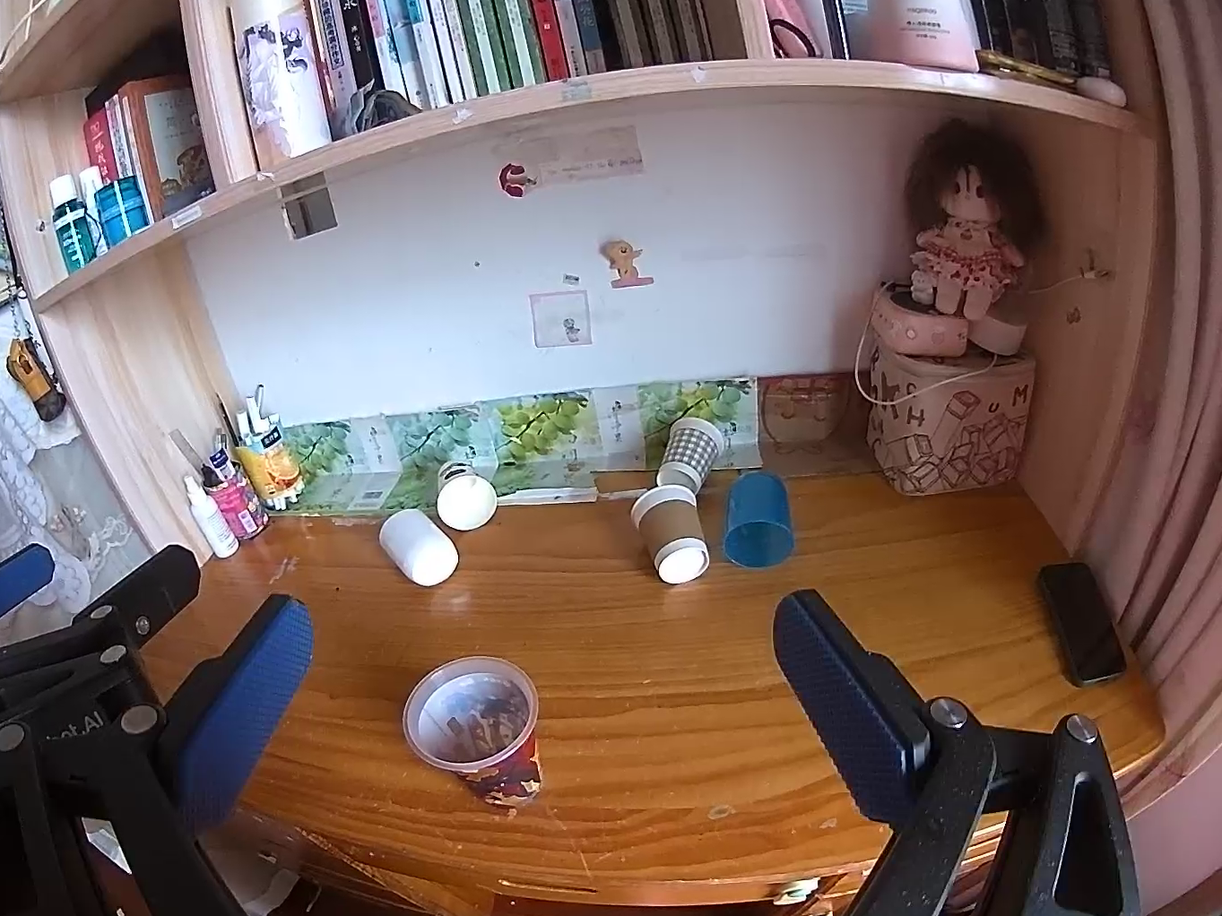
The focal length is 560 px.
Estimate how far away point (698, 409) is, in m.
0.70
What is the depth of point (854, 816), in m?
0.28
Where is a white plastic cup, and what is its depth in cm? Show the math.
Location: (410, 537)
Opposite edges: (398, 566), (440, 528)
Apparent size = sqrt((440 - 398)^2 + (566 - 528)^2) = 57 px
Actual size ≈ 6.4 cm
Depth = focal length * actual size / apparent size = 560 * 6.4 / 57 = 62.9 cm
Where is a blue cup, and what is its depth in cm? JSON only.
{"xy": [758, 508], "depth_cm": 52.3}
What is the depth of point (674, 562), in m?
0.52
